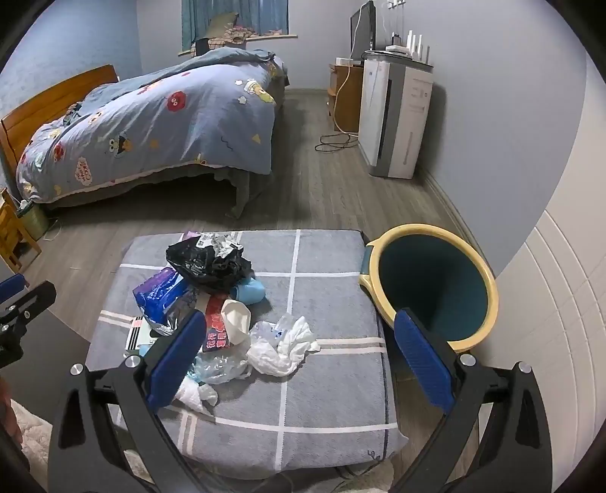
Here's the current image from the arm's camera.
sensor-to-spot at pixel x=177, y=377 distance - 7 cm
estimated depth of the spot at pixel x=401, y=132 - 88 cm
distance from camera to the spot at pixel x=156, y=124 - 64 cm
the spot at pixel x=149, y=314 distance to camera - 26 cm
